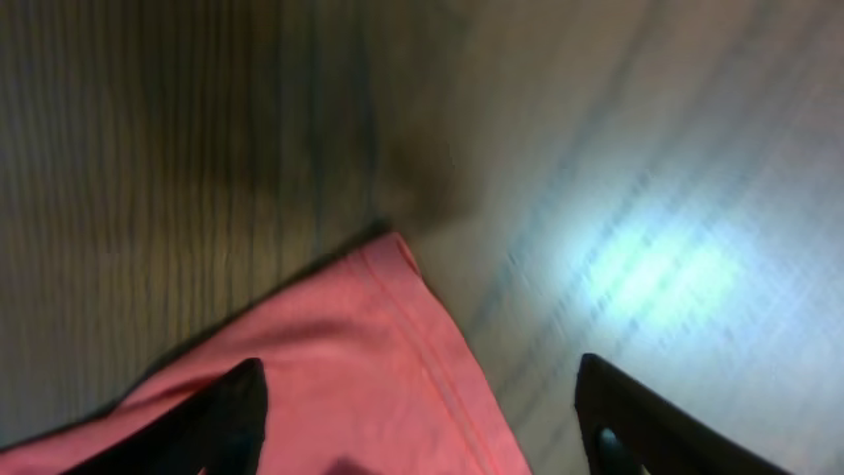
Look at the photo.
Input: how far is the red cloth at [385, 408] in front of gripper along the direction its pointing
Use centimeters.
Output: 5.2cm
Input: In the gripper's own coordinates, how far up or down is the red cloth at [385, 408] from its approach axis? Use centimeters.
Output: 6.0cm down
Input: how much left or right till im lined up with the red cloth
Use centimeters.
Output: 1.3cm left
